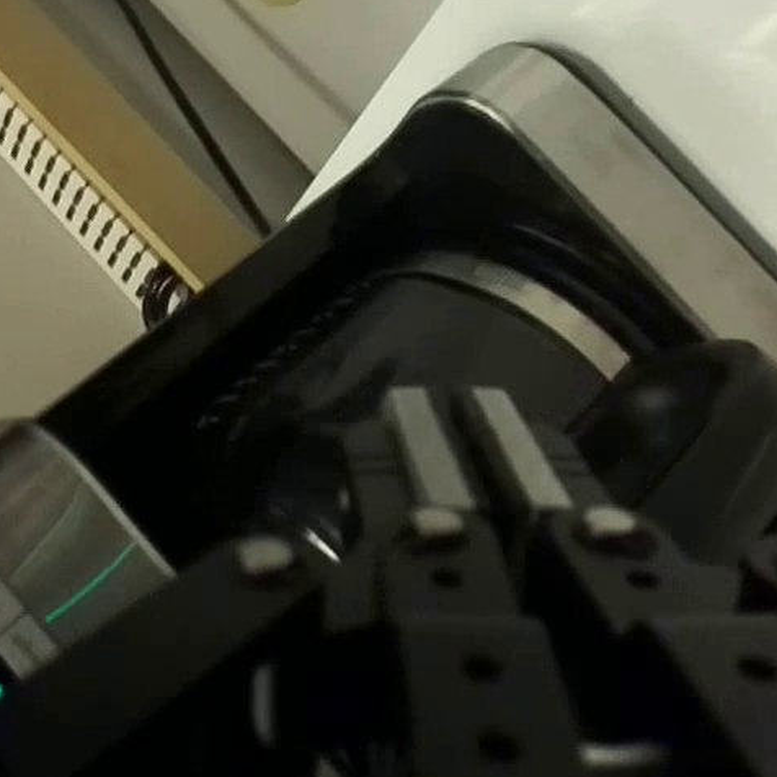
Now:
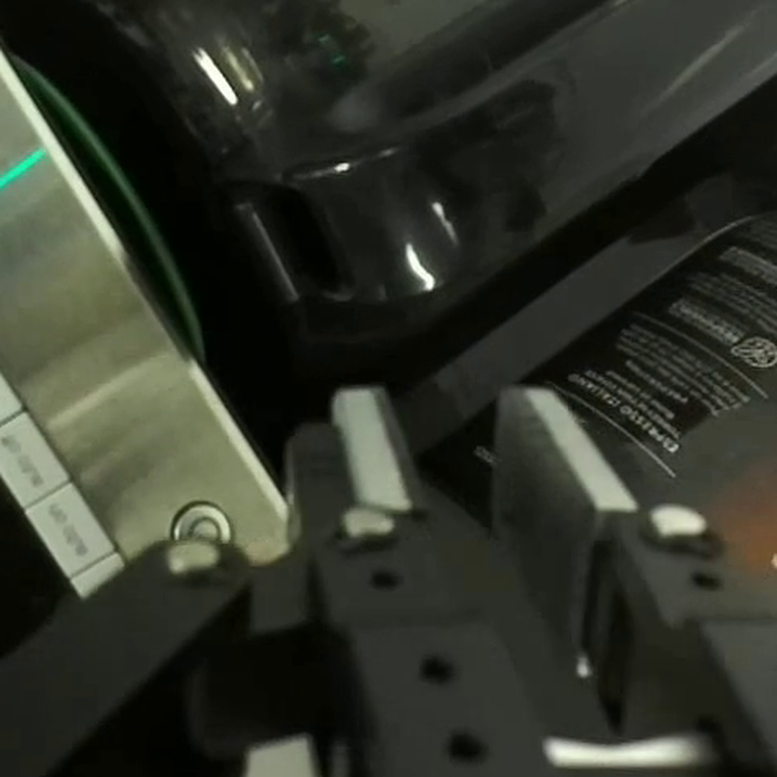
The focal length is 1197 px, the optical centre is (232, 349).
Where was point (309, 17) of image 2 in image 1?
hidden
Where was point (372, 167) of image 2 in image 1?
hidden
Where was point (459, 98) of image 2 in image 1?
hidden
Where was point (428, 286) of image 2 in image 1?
hidden
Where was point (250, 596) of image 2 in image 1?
on the gripper
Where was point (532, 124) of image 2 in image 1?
hidden
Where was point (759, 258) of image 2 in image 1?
out of view
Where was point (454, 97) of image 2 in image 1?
hidden
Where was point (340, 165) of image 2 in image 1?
hidden
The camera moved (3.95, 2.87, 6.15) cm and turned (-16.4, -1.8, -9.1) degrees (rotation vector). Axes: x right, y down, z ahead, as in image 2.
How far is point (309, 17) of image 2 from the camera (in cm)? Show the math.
In image 1: hidden, so can't triangulate
Depth by eye ≈ 28.7 cm
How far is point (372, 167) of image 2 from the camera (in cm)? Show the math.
In image 1: hidden, so can't triangulate
Depth by eye ≈ 22.2 cm
